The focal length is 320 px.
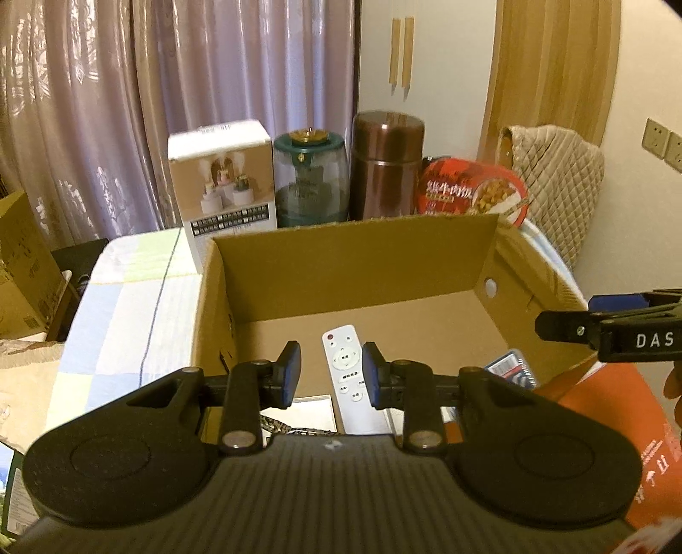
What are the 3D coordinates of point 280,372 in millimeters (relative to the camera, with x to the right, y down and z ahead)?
(-18, 34, 103)

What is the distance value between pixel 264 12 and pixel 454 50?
0.78 meters

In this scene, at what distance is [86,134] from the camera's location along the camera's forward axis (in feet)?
3.10

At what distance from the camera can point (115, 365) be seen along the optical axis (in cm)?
31.0

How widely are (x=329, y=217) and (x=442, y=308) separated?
21.0 centimetres

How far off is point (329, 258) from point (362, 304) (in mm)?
90

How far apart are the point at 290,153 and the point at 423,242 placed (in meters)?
0.21

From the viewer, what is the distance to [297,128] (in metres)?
1.21

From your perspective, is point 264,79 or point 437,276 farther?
point 264,79

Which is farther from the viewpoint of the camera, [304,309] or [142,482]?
[304,309]

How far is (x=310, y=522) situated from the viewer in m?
0.04

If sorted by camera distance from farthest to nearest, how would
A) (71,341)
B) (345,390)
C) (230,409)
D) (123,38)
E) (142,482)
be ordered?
(123,38), (71,341), (345,390), (230,409), (142,482)

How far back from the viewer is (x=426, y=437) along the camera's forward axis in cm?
6.1

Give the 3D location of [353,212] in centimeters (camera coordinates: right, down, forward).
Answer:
(3.3, -9.4, 50.5)

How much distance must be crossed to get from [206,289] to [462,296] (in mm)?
331

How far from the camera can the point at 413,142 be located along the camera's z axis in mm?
420

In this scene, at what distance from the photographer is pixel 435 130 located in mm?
714

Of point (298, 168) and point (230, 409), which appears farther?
point (298, 168)

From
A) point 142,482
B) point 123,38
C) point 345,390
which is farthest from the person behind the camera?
point 123,38

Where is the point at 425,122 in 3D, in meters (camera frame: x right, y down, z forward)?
(0.242, -0.390, 0.748)

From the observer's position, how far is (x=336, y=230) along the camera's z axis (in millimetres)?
314

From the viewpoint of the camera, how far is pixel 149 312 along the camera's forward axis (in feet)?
1.24

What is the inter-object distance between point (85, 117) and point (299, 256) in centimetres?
129.9
